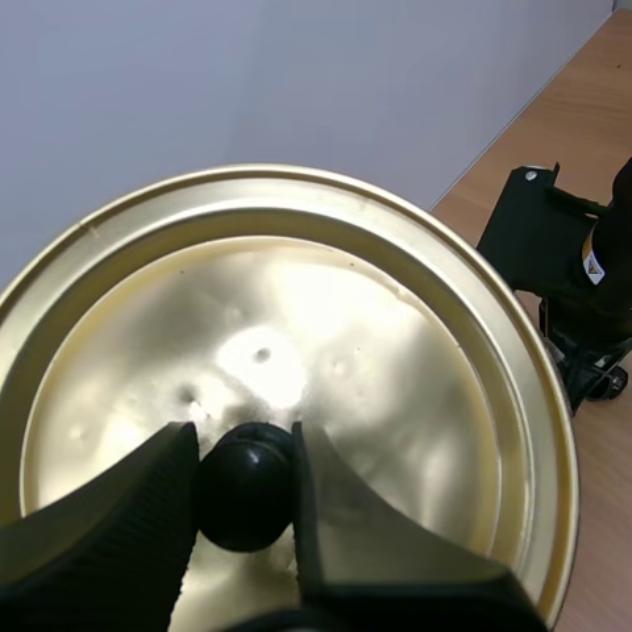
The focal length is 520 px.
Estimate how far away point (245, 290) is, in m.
0.15
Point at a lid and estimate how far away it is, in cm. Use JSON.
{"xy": [225, 296], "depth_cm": 15.1}
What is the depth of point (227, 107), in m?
0.33
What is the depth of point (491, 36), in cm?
49.9
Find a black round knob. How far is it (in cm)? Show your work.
Pixel: (242, 490)
Endpoints: (242, 425), (242, 551)
Apparent size = 551 - 425 = 126 px
True size ≈ 2.8 cm
Distance from the camera = focal length · true size / apparent size = 520 · 2.8 / 126 = 11.6 cm
